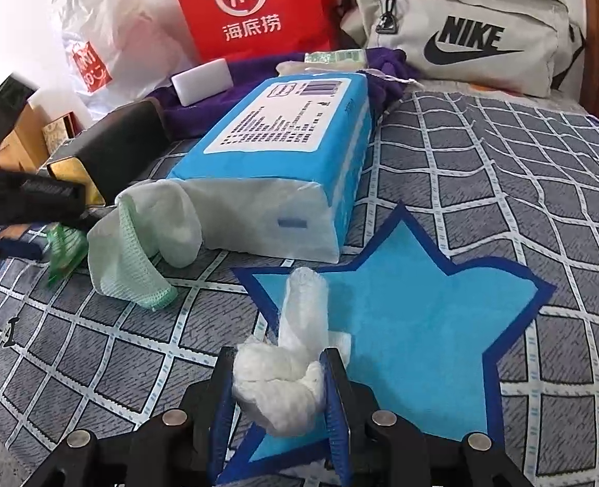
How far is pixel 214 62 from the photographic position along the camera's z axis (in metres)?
0.40

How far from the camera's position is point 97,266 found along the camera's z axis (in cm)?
16.8

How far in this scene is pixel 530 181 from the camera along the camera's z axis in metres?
0.19

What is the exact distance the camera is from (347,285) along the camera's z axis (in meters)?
0.15

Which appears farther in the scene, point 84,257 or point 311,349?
point 84,257

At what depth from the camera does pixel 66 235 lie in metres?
0.22

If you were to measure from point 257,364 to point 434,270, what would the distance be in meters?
0.10

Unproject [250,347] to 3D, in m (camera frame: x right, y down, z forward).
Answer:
(-0.018, 0.038, 0.112)

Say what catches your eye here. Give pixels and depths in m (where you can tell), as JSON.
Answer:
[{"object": "pale green mesh cloth", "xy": [133, 254]}, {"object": "blue tissue pack", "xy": [289, 145], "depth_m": 0.152}, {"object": "Nike pouch", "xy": [461, 46], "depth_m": 0.327}, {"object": "light blue star", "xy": [409, 333], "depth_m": 0.128}, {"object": "white block", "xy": [203, 80], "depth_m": 0.409}]

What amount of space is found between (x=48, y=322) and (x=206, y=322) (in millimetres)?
135

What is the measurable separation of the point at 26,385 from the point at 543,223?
344mm

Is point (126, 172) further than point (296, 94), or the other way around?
point (126, 172)

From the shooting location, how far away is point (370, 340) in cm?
13.1

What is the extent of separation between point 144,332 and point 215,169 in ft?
0.31

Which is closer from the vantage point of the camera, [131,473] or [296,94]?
[131,473]

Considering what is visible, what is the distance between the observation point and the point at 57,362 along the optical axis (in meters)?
0.15

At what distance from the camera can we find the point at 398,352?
123mm

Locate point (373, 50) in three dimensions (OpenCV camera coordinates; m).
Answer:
(0.105, -0.270, 0.380)
